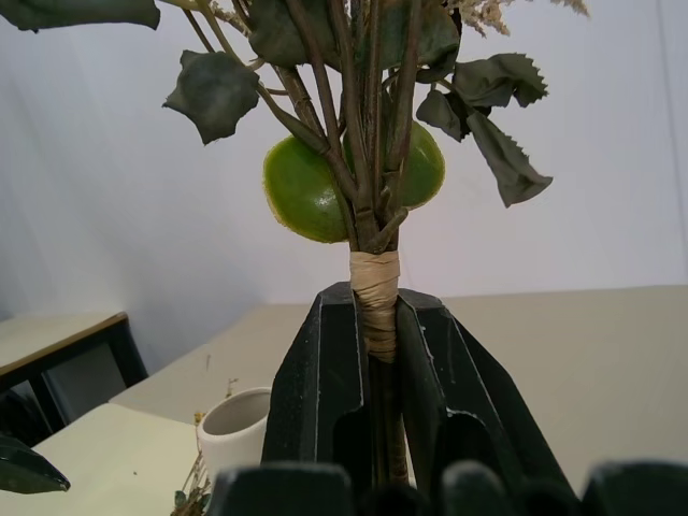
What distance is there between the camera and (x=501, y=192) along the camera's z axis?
111 mm

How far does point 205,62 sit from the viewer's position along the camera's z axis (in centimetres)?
8.6

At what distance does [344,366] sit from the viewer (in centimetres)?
6.4

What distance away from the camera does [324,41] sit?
8.4 centimetres

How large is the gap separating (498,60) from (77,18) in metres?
0.097

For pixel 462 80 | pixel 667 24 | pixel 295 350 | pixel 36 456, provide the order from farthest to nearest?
pixel 667 24 > pixel 36 456 > pixel 462 80 > pixel 295 350

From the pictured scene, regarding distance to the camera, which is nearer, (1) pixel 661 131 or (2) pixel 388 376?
(2) pixel 388 376

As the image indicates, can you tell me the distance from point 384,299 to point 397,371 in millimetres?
15

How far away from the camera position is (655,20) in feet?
1.516

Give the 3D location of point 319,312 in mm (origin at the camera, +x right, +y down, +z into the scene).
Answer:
(-4, 10, 80)

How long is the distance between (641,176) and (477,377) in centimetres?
58.5

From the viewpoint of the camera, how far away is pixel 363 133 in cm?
8.8

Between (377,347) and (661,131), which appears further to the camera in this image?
(661,131)

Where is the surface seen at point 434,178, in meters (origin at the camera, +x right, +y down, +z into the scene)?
(0.022, -0.018, 0.099)

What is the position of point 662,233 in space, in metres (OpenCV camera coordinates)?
(0.405, -0.029, 0.529)

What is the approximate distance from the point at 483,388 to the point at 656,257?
61.4 cm

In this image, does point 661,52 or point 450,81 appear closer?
point 450,81

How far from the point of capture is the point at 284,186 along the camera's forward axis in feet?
0.303

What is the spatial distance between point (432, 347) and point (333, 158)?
0.042m

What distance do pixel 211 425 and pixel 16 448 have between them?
0.342ft

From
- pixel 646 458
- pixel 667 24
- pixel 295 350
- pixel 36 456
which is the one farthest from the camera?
pixel 667 24

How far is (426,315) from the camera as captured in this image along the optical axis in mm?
78

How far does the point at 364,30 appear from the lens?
83 millimetres
